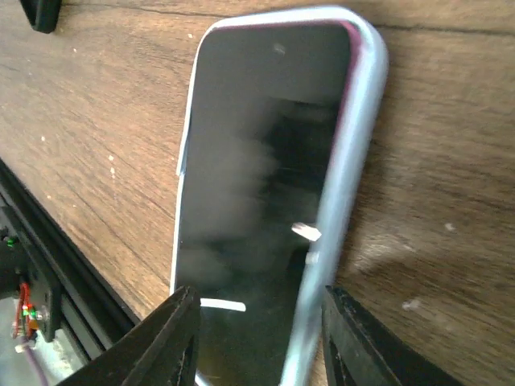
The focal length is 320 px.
Prompt: What offset, measured in the gripper's frame, separates the fingertips from the phone seen at 286,84 in m?
Response: Right 0.008 m; up 0.061 m; forward 0.030 m.

